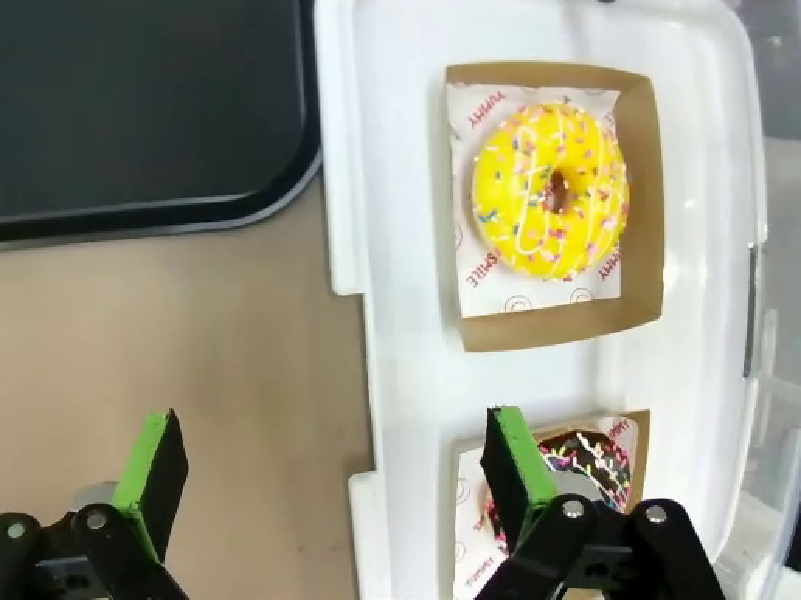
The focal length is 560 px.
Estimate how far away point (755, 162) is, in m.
0.328
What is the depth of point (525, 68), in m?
0.275
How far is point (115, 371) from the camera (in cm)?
27.0
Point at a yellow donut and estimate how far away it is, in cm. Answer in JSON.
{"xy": [550, 148], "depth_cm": 26.7}
